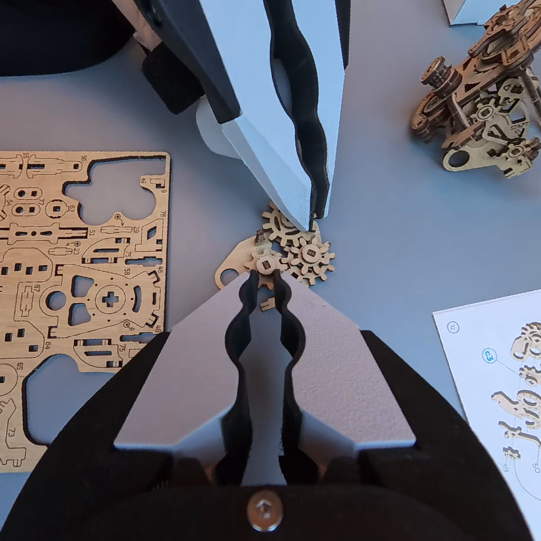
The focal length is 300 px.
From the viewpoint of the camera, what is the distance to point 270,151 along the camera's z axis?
5.12 inches

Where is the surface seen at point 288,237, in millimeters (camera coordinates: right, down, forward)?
(10, -17, 166)

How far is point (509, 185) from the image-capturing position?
188 mm

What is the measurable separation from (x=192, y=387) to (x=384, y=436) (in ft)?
0.152

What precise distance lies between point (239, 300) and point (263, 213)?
0.074m

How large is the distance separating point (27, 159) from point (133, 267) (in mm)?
89

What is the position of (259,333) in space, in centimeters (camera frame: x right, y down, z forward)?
(-0.6, 3.4, 15.6)

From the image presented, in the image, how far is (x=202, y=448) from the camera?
63mm

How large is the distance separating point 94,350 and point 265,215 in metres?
0.113

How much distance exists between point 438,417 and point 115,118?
0.710ft

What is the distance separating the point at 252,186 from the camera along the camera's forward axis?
180mm

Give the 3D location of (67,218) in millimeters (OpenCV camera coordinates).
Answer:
(-110, -27, 168)

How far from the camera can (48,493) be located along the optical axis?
2.05 inches

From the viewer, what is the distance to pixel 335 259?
170mm

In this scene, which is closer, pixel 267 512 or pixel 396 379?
pixel 267 512

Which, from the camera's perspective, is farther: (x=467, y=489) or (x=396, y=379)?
(x=396, y=379)

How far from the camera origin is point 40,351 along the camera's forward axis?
0.482ft

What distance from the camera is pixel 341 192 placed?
0.182m

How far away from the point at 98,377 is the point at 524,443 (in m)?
0.216

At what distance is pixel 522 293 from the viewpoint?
16.9 centimetres
